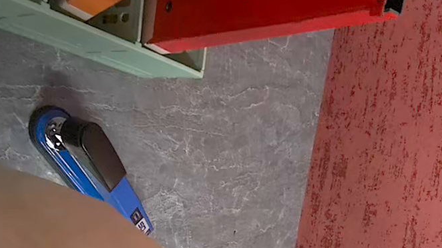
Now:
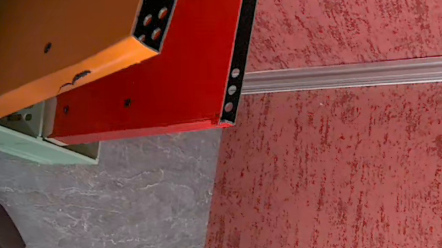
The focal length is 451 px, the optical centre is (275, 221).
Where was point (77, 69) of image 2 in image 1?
out of view
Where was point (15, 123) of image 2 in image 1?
[110, 25]
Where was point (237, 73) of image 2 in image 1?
out of view
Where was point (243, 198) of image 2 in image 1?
[353, 120]
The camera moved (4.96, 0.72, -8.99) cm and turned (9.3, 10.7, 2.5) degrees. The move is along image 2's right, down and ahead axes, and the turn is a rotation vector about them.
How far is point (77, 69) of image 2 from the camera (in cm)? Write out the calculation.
Match in image 1: out of view, so can't triangulate
Depth ≈ 29.5 cm
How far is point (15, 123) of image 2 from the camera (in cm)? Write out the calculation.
Match in image 1: (110, 25)
Lens distortion: small, but non-square pixels can throw off triangulation
Depth ≈ 46.8 cm
